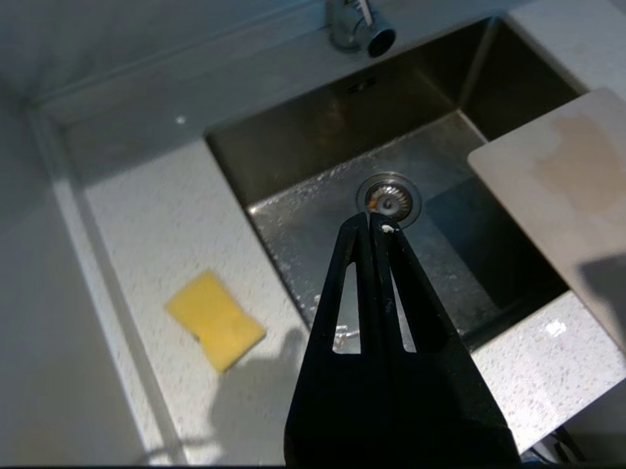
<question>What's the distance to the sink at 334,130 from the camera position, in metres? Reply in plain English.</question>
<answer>Estimated at 0.661m.</answer>
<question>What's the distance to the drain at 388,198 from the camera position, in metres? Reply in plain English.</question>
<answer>Estimated at 0.730m.</answer>
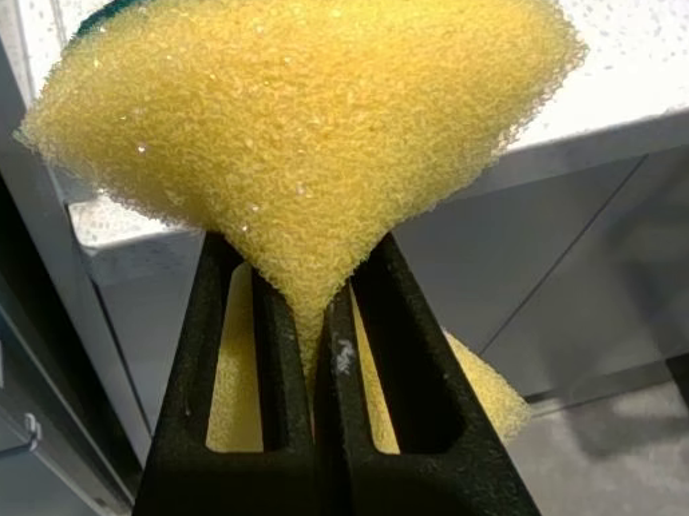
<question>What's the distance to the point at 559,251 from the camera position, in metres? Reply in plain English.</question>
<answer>Estimated at 0.606m.</answer>
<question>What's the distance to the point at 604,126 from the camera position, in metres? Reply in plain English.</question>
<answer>Estimated at 0.391m.</answer>
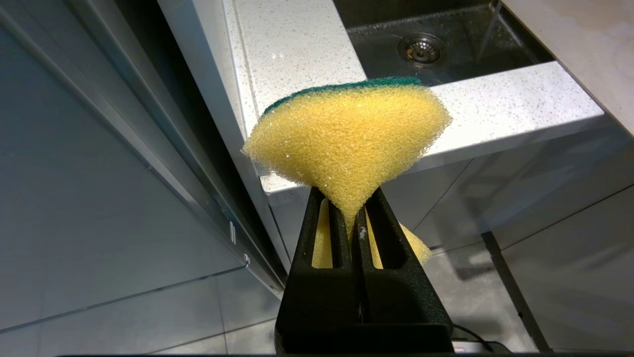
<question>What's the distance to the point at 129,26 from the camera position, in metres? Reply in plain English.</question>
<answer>Estimated at 0.175m.</answer>
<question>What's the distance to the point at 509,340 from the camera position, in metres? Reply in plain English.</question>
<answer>Estimated at 1.009m.</answer>
